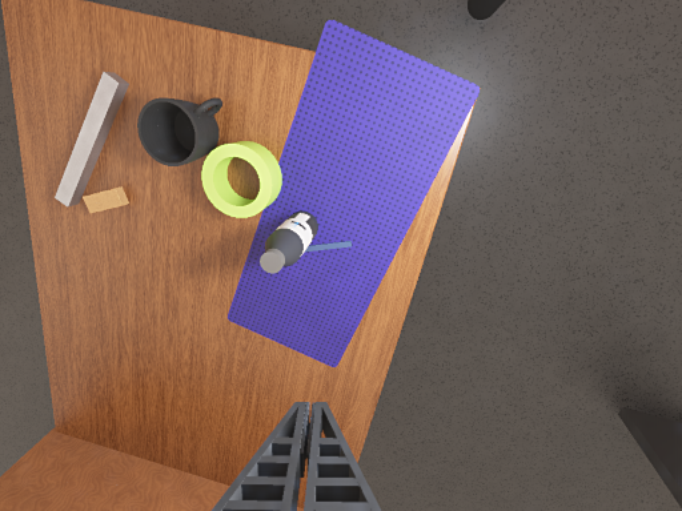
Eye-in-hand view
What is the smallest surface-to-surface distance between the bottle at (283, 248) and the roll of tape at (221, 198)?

About 37 millimetres.

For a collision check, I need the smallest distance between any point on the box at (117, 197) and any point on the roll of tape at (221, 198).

About 179 millimetres.

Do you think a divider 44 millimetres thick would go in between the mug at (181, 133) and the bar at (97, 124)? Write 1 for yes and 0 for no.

1

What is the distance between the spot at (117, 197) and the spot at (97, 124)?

About 120 millimetres.

